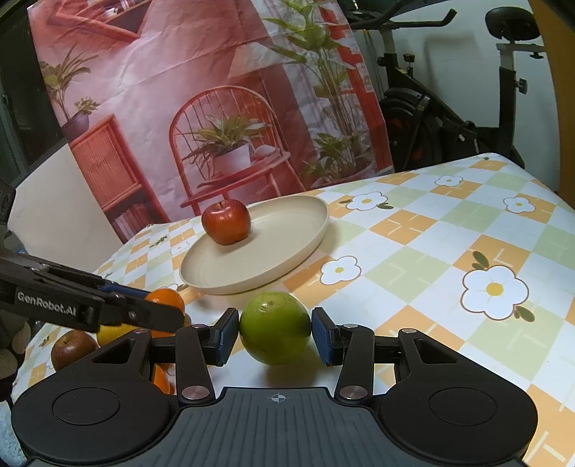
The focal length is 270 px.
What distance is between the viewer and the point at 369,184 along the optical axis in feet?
1.271

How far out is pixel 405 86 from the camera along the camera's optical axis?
0.928 metres

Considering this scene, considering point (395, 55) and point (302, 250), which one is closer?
point (302, 250)

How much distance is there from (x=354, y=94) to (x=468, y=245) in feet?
3.446

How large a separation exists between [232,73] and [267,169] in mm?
402

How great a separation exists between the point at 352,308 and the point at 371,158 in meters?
1.104

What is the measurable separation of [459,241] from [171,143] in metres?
0.913

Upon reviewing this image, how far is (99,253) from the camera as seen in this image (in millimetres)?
1149

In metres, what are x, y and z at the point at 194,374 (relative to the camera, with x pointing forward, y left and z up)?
(0.065, 0.022, -0.033)

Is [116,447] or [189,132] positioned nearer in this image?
[116,447]

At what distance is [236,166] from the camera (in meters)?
0.957

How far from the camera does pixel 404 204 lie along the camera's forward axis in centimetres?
29.4

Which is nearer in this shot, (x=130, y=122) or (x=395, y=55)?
(x=130, y=122)

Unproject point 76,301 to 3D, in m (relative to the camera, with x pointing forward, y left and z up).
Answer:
(0.105, 0.099, -0.025)

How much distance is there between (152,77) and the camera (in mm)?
722

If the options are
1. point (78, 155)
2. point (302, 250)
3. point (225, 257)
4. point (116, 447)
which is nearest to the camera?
point (116, 447)

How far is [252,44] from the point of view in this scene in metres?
0.784

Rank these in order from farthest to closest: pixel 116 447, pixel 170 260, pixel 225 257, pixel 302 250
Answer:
pixel 170 260
pixel 225 257
pixel 302 250
pixel 116 447

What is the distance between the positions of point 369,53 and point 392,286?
1.287 metres

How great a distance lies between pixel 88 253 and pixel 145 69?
3.009 ft

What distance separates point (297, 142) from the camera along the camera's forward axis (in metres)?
0.999

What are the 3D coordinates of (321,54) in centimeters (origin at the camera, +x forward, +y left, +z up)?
(87.5, -19.1, 80.9)

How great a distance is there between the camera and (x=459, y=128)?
650 millimetres
